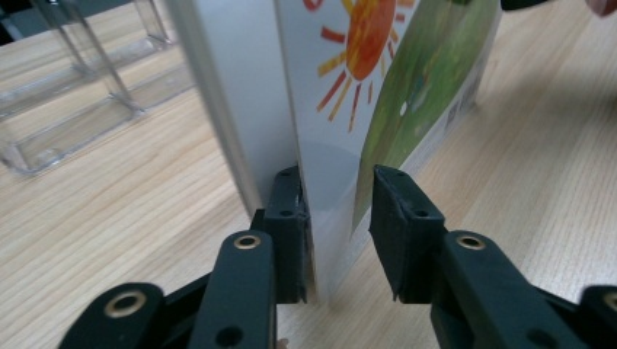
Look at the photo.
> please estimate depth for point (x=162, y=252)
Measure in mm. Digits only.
157
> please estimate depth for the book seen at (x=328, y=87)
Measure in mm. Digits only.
74
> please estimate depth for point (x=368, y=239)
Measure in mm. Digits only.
146
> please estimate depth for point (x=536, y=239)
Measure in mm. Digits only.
145
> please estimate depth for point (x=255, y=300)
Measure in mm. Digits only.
54
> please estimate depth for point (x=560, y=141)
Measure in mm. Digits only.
188
